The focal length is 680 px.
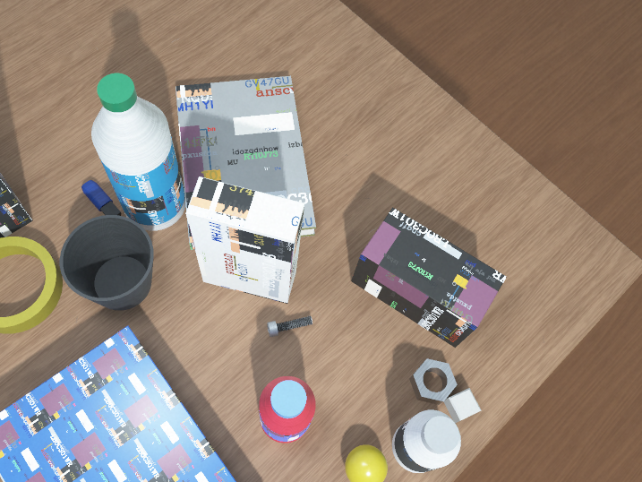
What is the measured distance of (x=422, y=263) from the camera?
655 millimetres

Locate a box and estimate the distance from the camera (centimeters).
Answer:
(427, 278), 65.0 centimeters

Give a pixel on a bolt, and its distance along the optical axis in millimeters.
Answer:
(287, 325), 695 millimeters

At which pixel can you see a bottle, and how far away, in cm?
(286, 408), 56.7 cm

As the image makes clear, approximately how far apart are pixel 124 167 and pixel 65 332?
0.199 meters

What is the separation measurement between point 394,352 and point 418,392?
0.164 feet

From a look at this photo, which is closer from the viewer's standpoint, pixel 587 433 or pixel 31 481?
pixel 31 481

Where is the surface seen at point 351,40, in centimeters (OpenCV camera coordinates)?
(3.8, -25.2, 85.3)

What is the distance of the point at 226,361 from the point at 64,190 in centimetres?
26.6

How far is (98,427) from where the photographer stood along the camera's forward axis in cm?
59.8

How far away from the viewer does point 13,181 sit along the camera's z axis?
2.443 feet

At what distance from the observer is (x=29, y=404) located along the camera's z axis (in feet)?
1.971

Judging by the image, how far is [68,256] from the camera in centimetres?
64.8

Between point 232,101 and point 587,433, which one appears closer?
point 232,101

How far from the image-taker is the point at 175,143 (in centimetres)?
77.8

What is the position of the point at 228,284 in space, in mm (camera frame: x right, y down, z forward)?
(-96, 45, 703)

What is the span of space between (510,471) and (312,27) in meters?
1.178

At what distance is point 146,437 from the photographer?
0.598 m

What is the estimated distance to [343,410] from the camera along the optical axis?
678mm
